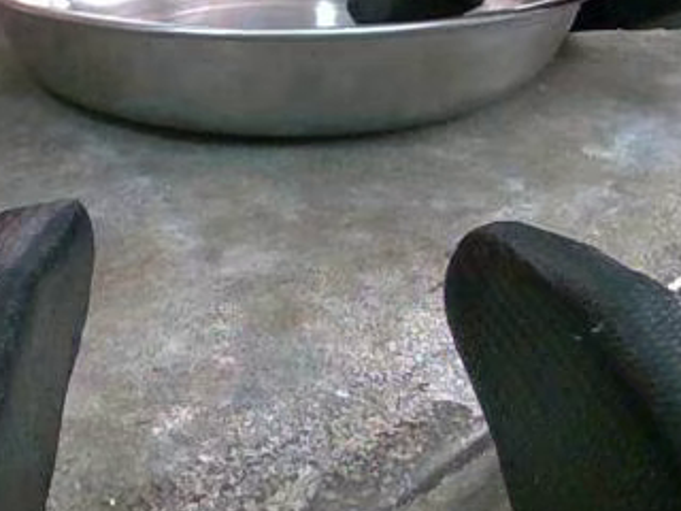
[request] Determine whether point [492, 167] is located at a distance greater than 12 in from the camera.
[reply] No
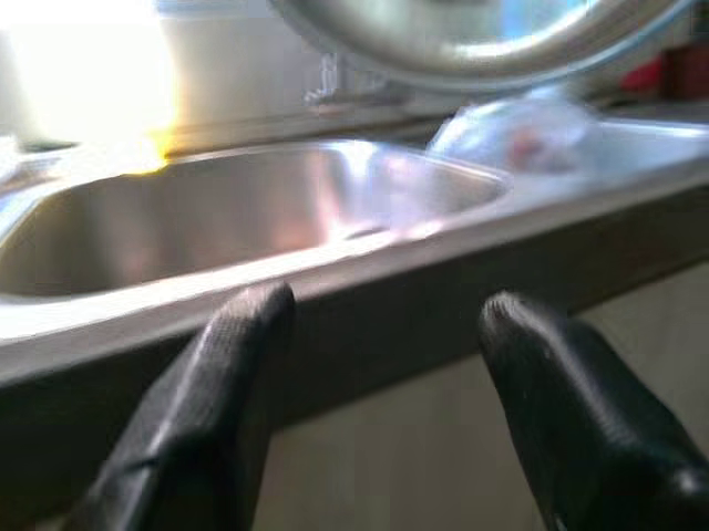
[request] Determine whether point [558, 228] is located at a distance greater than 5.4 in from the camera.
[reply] Yes
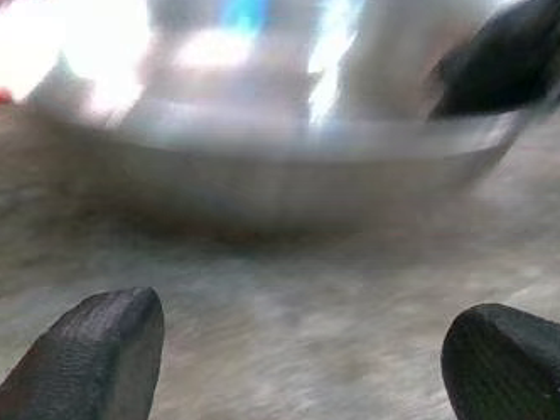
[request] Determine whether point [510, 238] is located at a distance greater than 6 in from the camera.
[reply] Yes
